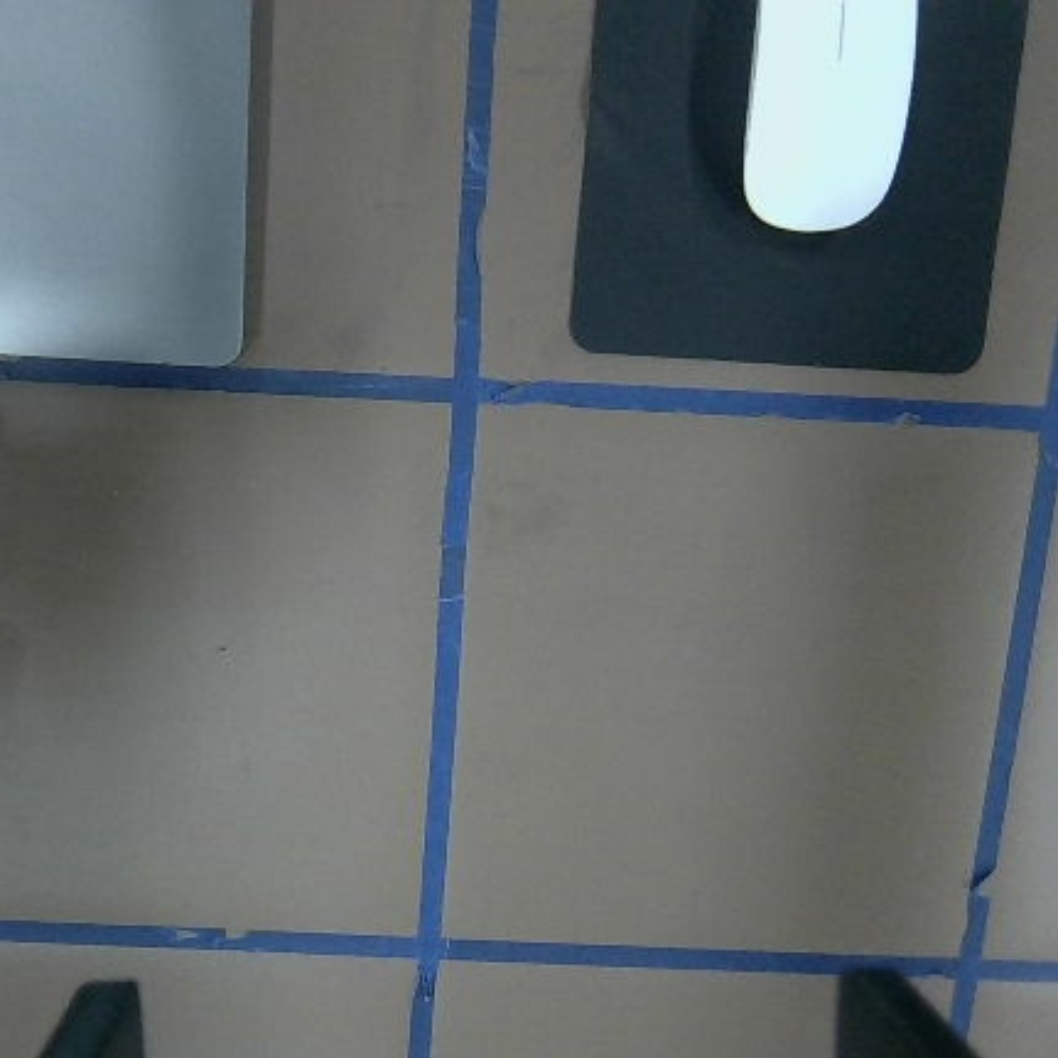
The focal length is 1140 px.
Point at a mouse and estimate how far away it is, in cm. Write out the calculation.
Pixel: (830, 60)
Opposite edges: (750, 106), (906, 121)
Size in pixels = sqrt((906 - 750)^2 + (121 - 106)^2) = 157 px
True size: about 5.8 cm
Distance = focal length * true size / size in pixels = 1140 * 5.8 / 157 = 42.1 cm
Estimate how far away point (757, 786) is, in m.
0.487
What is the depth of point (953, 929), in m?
0.501
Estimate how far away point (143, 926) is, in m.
0.495
